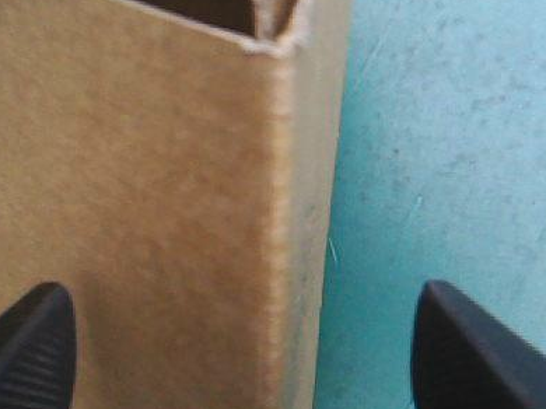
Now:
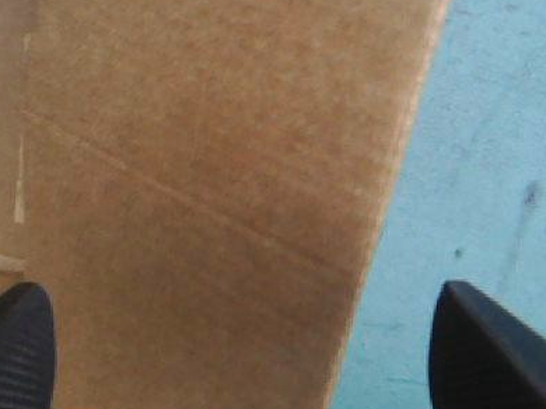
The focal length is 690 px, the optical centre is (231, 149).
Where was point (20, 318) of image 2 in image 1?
on the gripper
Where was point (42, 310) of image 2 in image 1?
on the gripper
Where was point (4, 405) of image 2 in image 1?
on the gripper
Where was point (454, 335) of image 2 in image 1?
on the gripper
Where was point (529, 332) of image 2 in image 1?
on the gripper
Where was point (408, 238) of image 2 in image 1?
hidden
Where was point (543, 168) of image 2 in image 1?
out of view
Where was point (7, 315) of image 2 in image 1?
on the gripper
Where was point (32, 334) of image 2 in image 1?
on the gripper
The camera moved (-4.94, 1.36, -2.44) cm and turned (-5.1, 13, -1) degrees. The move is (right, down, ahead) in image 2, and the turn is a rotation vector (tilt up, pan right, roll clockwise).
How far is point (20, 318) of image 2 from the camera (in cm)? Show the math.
Same point in image 1: it moves with the camera, so can't triangulate
Depth: about 10.4 cm
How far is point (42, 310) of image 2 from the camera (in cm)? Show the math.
Same point in image 1: it moves with the camera, so can't triangulate
Depth: about 11.4 cm
